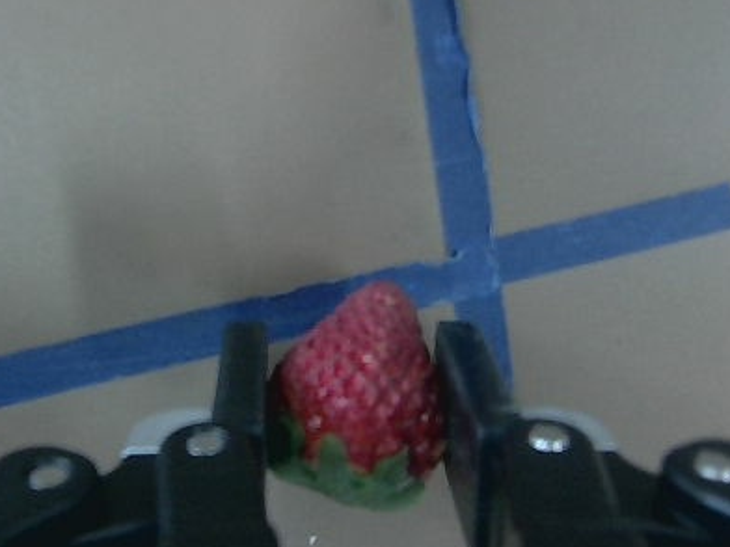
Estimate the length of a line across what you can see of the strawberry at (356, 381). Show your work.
True span: about 3.5 cm
Endpoints: (356, 293), (356, 503)
Span in pixels = 503 - 293 = 210 px
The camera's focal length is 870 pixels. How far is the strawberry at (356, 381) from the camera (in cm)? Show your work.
Depth = focal length * true span / span in pixels = 870 * 3.5 / 210 = 14.5 cm
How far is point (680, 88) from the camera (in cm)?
16.6
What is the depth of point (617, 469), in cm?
11.7
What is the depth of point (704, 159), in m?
0.170
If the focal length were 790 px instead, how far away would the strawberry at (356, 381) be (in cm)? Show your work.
Depth = focal length * true span / span in pixels = 790 * 3.5 / 210 = 13.2 cm
